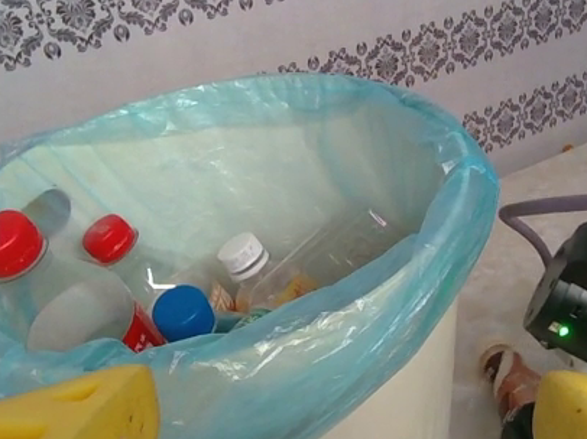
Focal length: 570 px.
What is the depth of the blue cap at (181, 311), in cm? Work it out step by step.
Real size ≈ 3.0 cm
Endpoints: (154, 319), (209, 305)
Size in the image = √((209 − 154)² + (319 − 305)²) = 57 px
Distance = focal length × real size / size in the image = 570 × 3.0 / 57 = 30.0 cm
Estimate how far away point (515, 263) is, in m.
0.643
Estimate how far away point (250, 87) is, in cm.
39.8
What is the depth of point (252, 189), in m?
0.428
